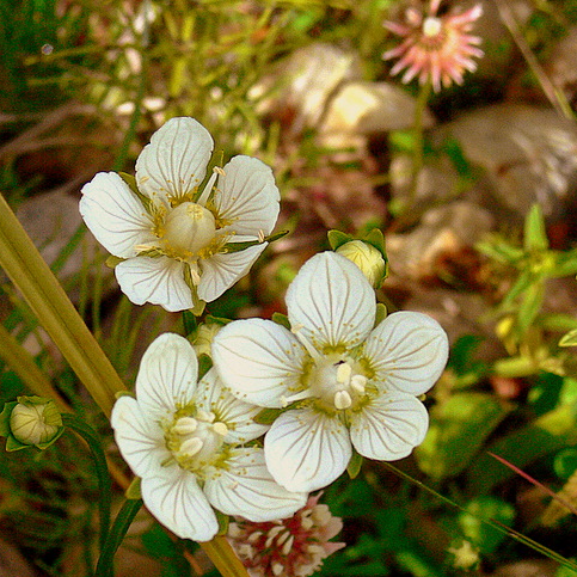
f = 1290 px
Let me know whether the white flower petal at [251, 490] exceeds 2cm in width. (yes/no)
No.
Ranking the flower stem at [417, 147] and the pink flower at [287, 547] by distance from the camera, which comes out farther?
The flower stem is further.
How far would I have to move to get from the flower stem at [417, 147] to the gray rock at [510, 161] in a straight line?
About 2.9cm apart.
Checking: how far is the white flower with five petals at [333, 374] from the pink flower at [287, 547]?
roughly 2.7cm
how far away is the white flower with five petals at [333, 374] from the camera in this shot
The camera is 15.8cm from the white flower with five petals at [333, 374].
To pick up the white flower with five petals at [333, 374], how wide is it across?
Close to 2.5cm.
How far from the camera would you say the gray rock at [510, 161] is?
Somewhere near 27.2cm.
